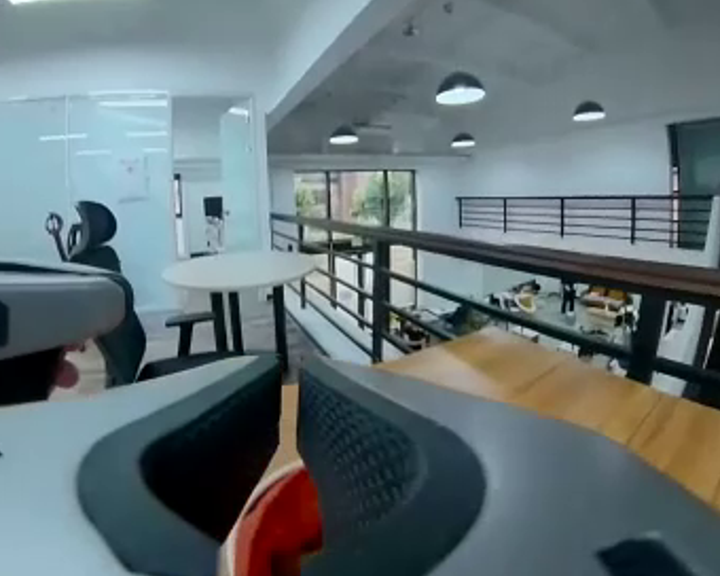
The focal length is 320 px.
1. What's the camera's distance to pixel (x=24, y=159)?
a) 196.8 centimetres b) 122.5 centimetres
a
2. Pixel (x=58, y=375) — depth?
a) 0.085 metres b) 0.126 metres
b
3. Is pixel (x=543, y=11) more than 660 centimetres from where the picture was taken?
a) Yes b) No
b
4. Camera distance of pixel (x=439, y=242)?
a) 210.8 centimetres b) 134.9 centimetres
b
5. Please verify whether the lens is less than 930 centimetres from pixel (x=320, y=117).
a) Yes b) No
a
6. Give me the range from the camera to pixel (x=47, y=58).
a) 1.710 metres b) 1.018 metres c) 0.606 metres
a
